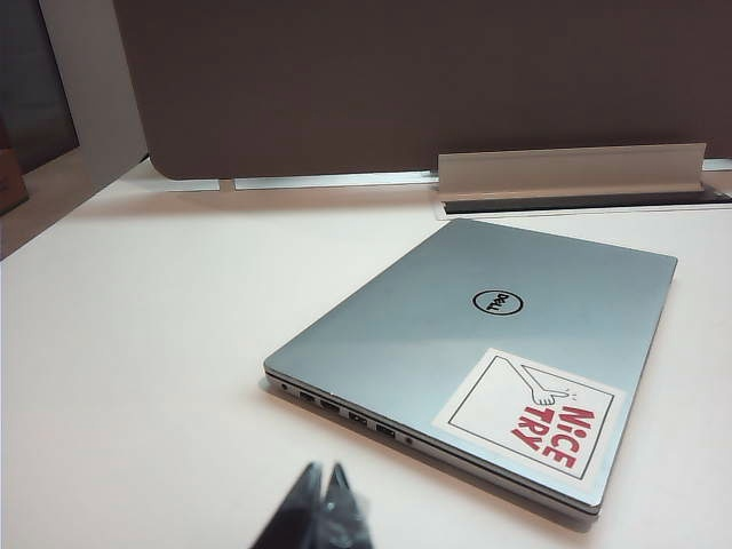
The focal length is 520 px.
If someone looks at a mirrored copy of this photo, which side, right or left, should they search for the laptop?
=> left
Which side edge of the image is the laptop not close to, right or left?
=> left
